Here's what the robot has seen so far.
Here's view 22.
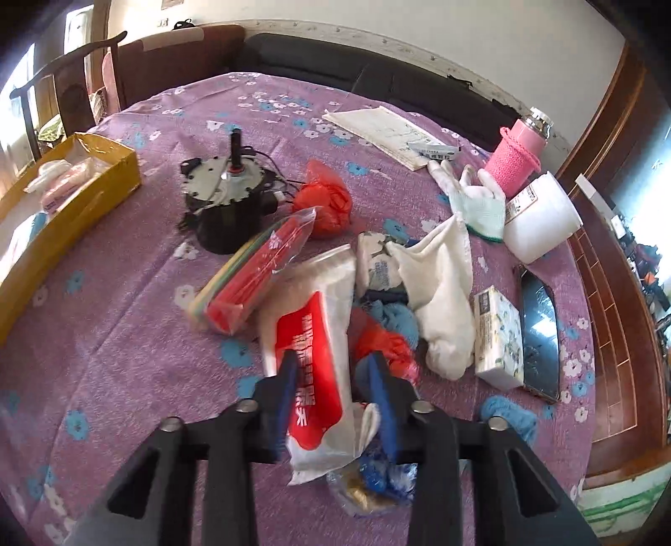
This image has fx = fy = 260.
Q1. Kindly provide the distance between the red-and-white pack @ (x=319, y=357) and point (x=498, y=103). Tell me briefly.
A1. The distance is about 168.5 cm.

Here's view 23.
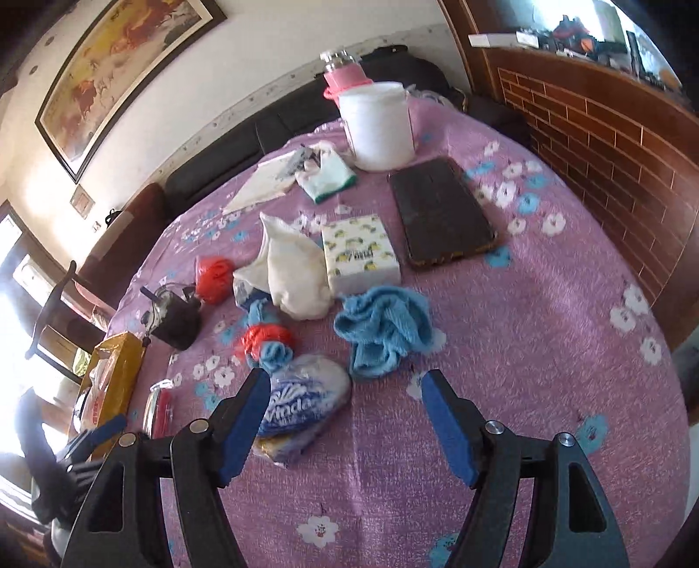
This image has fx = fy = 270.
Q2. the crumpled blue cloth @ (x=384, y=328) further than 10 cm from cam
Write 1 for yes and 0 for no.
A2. 1

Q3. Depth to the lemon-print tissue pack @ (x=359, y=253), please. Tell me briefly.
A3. Around 20.4 cm.

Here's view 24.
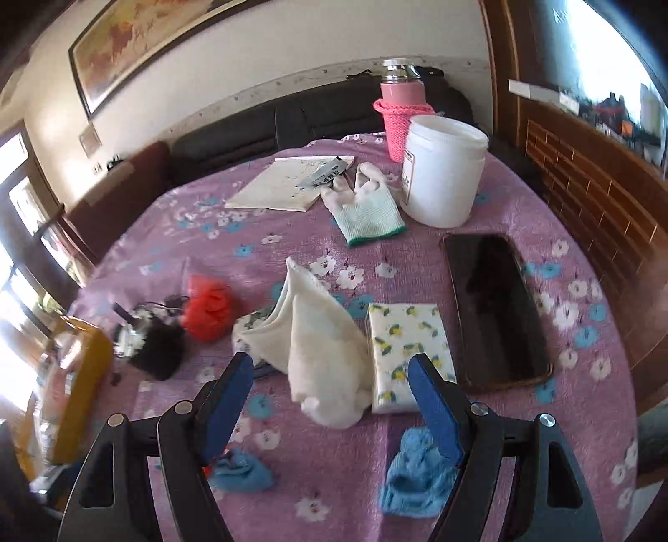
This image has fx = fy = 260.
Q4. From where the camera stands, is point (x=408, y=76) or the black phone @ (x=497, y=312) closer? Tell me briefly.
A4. The black phone @ (x=497, y=312) is the nearer one.

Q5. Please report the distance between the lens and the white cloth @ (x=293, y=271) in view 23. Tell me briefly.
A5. Maybe 22.0 cm.

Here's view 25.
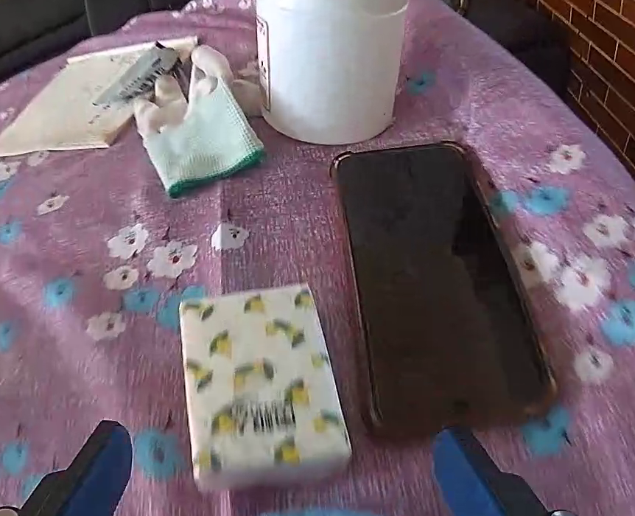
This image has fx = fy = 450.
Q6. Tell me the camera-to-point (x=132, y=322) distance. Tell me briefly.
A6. Roughly 20.9 cm.

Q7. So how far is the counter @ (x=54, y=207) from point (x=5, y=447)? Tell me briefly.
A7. It's about 17.7 cm.

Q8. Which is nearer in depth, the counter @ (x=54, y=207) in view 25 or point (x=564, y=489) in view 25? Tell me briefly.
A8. The nearer one is point (x=564, y=489) in view 25.

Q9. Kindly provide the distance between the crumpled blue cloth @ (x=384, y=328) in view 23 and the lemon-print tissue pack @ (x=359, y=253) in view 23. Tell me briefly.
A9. Looks like 7.3 cm.

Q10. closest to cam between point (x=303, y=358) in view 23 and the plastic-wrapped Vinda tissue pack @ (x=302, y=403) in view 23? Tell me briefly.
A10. Pretty sure it's the plastic-wrapped Vinda tissue pack @ (x=302, y=403) in view 23.

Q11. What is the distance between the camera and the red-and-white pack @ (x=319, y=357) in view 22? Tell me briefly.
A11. 11.1 cm, roughly.

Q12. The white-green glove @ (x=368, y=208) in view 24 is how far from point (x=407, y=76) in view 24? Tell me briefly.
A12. Just about 24.1 cm.

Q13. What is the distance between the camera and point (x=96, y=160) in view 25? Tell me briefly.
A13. Estimated at 31.5 cm.

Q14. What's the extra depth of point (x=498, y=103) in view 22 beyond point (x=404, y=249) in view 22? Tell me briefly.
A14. I'd say 76.7 cm.

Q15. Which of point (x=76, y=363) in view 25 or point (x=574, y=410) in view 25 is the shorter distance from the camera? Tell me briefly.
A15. Should be point (x=574, y=410) in view 25.

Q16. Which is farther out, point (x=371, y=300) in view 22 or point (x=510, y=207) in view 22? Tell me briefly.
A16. Point (x=510, y=207) in view 22 is the farther one.

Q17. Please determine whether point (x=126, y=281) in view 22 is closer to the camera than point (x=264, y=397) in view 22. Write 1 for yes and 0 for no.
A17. 0

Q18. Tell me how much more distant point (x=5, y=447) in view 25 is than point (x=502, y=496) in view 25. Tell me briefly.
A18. Point (x=5, y=447) in view 25 is 9.6 cm farther back.

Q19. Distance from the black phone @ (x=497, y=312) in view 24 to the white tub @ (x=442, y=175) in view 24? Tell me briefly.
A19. Close to 13.5 cm.

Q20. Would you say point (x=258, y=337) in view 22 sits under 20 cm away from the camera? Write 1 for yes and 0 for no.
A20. 1

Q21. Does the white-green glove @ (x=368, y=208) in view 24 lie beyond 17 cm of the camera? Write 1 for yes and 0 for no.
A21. 1

